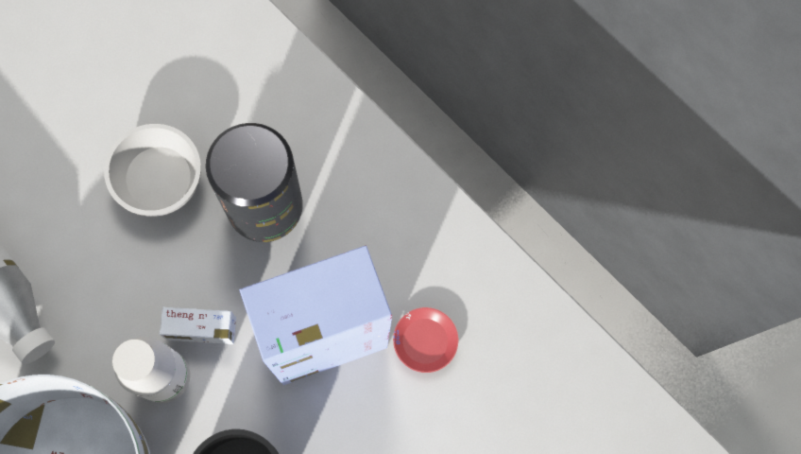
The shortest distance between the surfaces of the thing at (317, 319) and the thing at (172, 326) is 0.024 m.
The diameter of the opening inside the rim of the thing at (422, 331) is 0.053 m.
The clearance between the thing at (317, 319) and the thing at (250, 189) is 0.067 m.
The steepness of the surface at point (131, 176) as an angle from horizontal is 1 degree.
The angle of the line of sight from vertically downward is 15 degrees.
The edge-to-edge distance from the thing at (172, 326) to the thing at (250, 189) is 0.067 m.
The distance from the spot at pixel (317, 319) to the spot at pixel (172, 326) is 0.184 m.
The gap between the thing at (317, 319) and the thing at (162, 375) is 0.069 m.
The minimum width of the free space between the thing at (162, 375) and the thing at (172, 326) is 0.008 m.
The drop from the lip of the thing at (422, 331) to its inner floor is 0.007 m.
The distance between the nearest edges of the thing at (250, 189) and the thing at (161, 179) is 0.021 m.
